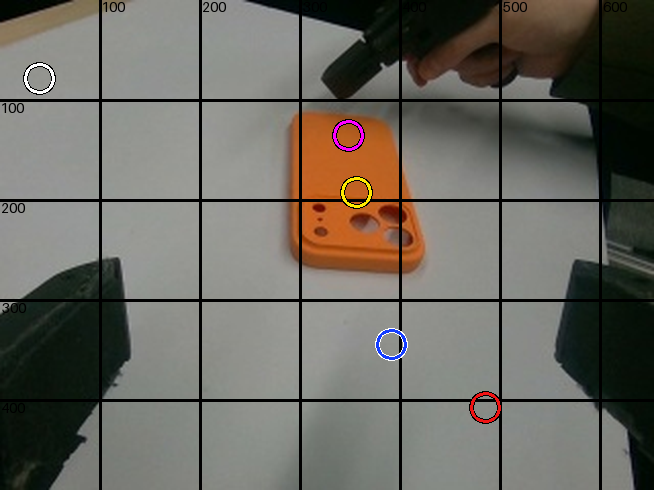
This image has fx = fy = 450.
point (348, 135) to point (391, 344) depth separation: 107 millimeters
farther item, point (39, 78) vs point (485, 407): point (39, 78)
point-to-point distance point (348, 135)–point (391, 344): 167 millimeters
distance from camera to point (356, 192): 275 millimeters
